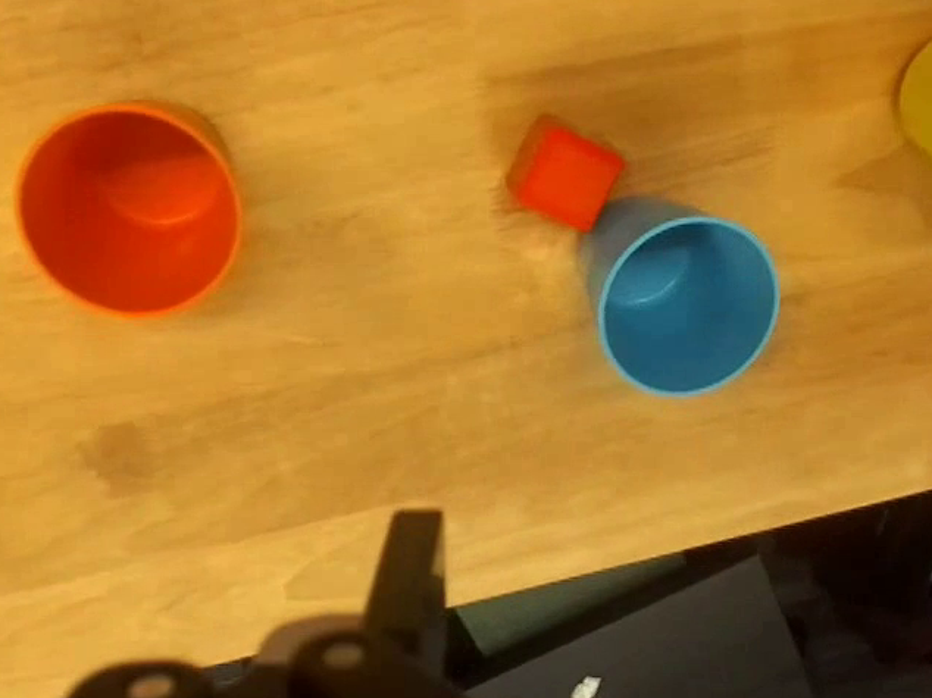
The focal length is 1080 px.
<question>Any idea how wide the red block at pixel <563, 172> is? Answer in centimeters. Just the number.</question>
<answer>4.3</answer>
